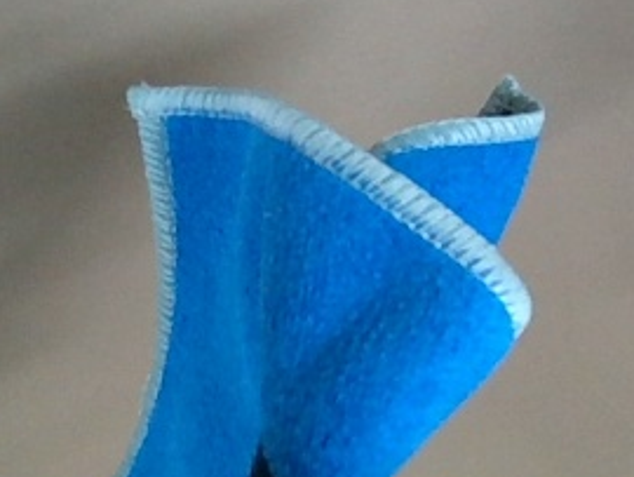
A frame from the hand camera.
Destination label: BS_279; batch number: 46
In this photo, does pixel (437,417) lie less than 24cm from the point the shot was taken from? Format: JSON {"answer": true}
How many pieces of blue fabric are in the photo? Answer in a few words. Just one piece
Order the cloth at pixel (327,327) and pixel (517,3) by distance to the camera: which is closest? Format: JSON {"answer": "cloth at pixel (327,327)"}
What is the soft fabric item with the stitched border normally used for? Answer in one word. Cleaning
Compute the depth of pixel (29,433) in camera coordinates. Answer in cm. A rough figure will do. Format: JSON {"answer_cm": 49}
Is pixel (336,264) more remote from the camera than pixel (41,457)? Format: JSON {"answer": false}
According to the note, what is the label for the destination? The destination label is BS_279.
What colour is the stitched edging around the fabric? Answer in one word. White
